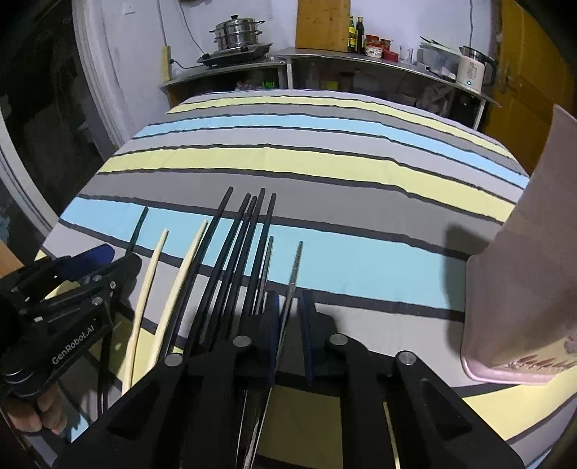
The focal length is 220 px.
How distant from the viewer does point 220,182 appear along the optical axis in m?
0.198

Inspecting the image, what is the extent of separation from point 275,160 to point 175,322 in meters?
0.171

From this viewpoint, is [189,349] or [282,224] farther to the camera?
[282,224]

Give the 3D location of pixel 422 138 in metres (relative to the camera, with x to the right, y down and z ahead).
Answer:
(0.188, -0.143, 0.241)

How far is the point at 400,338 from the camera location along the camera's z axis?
4.18 inches

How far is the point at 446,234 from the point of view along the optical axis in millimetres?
146

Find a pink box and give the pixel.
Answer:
(523, 281)

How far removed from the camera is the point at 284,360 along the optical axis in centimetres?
10.7

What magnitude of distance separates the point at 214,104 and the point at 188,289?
0.382m

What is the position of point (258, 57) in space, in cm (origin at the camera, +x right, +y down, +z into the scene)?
(-15.1, -95.9, 85.5)

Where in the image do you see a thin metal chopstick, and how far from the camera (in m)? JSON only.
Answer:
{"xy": [294, 271], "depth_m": 0.139}

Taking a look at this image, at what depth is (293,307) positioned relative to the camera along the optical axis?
12.5cm

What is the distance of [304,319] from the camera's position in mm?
92

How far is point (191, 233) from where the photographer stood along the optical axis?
0.164 m

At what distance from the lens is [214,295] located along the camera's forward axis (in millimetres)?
133

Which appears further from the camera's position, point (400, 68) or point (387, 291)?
point (400, 68)

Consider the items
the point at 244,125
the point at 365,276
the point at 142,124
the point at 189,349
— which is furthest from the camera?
the point at 142,124

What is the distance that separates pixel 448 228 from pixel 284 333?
6.04 inches

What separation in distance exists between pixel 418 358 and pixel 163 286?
0.155 meters
